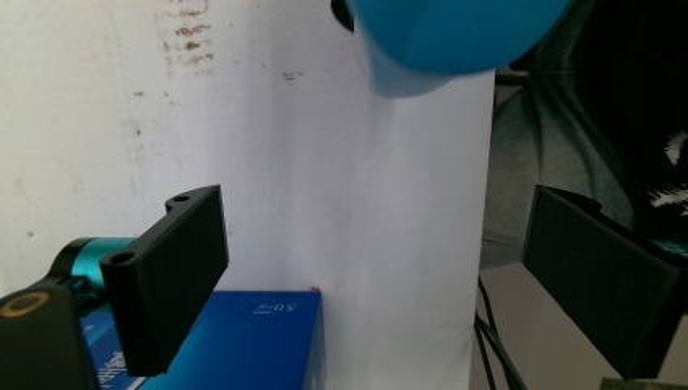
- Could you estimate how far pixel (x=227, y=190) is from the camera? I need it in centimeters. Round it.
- 31 cm from the camera.
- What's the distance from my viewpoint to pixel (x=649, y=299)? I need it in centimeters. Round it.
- Looks like 7 cm.
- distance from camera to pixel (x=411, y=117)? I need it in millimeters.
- That's 285 mm.
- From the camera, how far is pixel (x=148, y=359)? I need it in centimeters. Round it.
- That's 7 cm.
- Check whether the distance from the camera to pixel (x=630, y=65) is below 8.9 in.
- no
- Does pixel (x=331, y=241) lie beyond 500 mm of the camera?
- no
